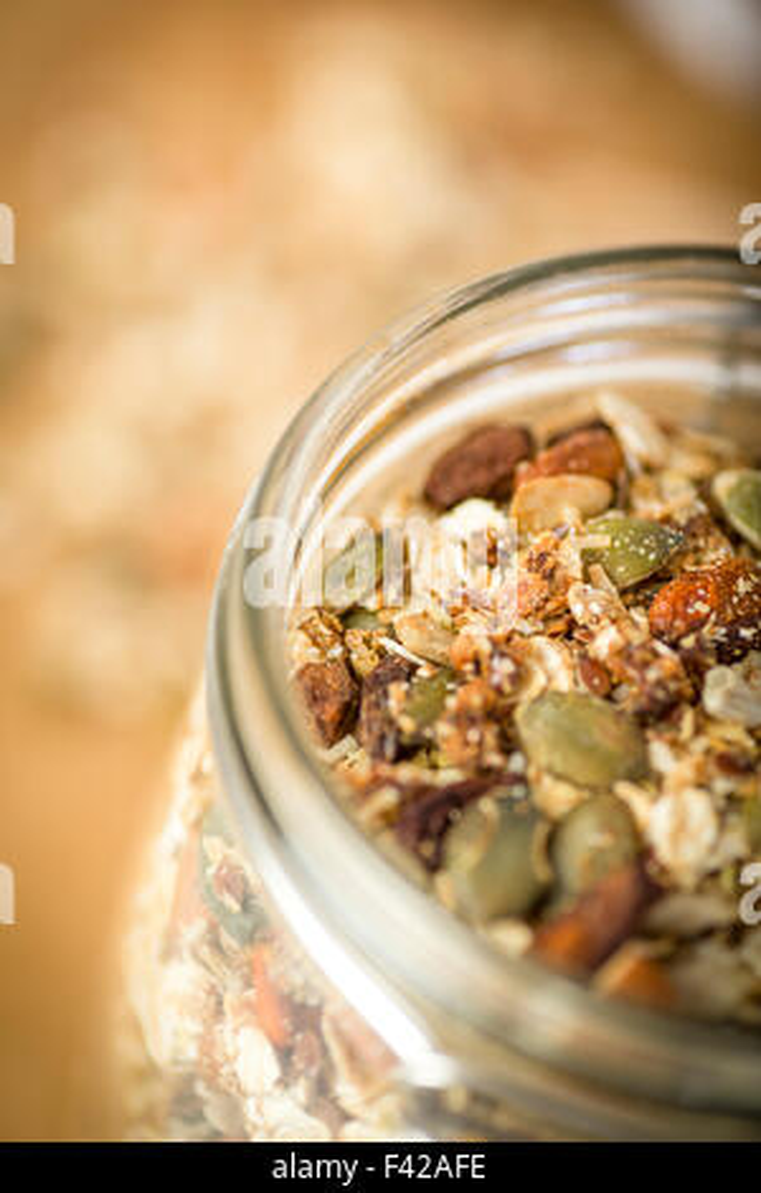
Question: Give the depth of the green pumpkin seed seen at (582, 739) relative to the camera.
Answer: 15 centimetres

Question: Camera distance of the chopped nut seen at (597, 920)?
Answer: 13 centimetres

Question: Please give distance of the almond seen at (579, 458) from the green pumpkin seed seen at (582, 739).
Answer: 4 centimetres

